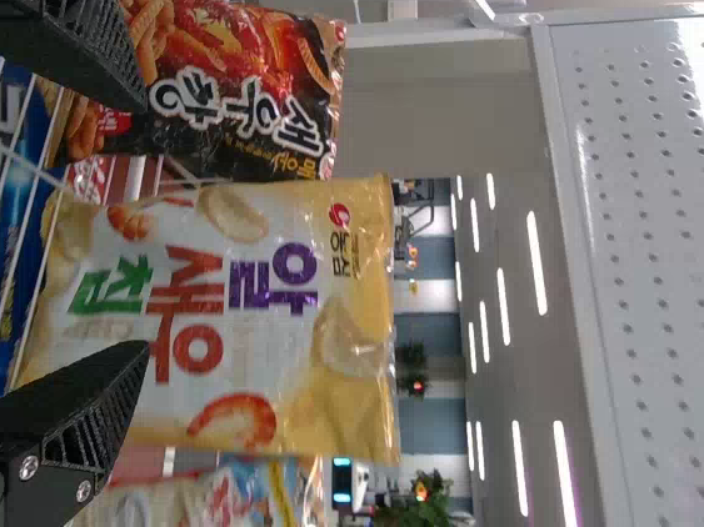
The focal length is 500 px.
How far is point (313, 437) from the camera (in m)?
0.292
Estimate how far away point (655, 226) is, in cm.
33.9
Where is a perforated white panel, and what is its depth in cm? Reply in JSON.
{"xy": [647, 177], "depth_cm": 35.2}
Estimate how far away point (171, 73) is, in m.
0.340
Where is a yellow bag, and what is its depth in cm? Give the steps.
Location: (234, 315)
Opposite edges: (31, 330), (391, 321)
Size in the image = sqrt((391 - 31)^2 + (330 - 321)^2) = 360 px
Physical size ≈ 21.7 cm
Distance = focal length * physical size / size in the image = 500 * 21.7 / 360 = 30.1 cm
